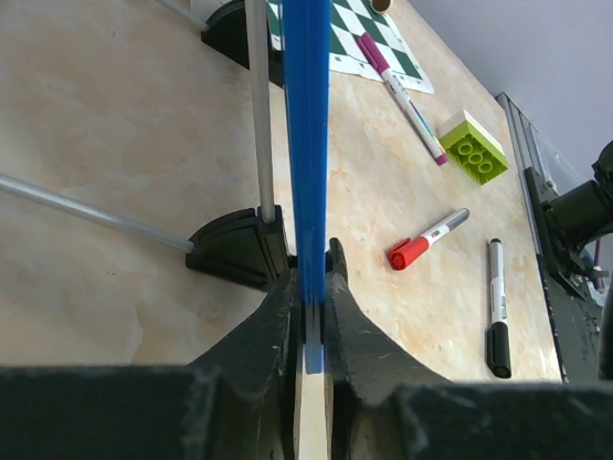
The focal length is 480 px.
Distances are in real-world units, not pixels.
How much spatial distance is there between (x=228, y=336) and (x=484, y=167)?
0.426m

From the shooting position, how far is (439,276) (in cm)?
32.4

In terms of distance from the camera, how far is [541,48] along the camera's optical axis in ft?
2.381

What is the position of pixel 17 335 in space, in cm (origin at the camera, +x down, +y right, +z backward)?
(3.0, -8.3, -13.8)

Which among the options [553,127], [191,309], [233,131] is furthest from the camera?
[553,127]

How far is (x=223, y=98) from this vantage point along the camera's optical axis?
0.852 feet

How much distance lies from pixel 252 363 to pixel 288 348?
1.5 centimetres

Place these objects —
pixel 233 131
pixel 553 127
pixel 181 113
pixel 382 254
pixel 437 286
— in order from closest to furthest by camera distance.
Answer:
pixel 181 113, pixel 233 131, pixel 382 254, pixel 437 286, pixel 553 127

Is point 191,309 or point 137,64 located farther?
point 137,64

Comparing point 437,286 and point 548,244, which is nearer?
point 437,286

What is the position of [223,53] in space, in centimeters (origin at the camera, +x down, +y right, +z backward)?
(-10.4, -4.9, -28.1)

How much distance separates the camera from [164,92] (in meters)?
0.230

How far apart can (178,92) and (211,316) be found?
11.7cm

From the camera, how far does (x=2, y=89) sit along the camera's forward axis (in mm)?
172

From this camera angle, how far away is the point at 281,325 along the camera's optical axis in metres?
0.099

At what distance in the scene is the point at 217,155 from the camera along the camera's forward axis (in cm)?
23.4

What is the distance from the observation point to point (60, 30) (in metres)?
0.204

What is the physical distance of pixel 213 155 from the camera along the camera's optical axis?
9.13 inches

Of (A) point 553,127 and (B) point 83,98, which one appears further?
(A) point 553,127

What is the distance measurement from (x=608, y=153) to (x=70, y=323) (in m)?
0.537

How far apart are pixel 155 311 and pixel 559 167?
782mm

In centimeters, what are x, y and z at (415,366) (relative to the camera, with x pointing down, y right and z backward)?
(2.3, 1.8, -8.0)
